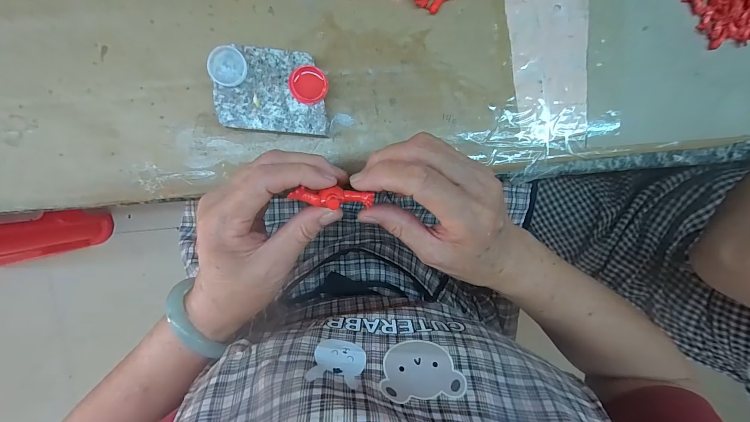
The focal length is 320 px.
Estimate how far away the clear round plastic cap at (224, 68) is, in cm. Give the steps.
Edge pixels: (227, 45), (227, 87)
Physical size ≈ 3.1 cm
Apparent size = 87 - 45 = 42 px
Distance = focal length · physical size / apparent size = 320 · 3.1 / 42 = 23.6 cm
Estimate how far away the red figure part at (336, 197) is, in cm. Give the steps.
Edge pixels: (292, 190), (372, 205)
Physical size ≈ 5.0 cm
Apparent size = √((372 - 292)² + (205 - 190)²) = 81 px
Distance = focal length · physical size / apparent size = 320 · 5.0 / 81 = 19.8 cm
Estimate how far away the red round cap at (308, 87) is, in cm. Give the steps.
Edge pixels: (288, 84), (328, 84)
Physical size ≈ 3.0 cm
Apparent size = 328 - 288 = 40 px
Distance = focal length · physical size / apparent size = 320 · 3.0 / 40 = 24.0 cm
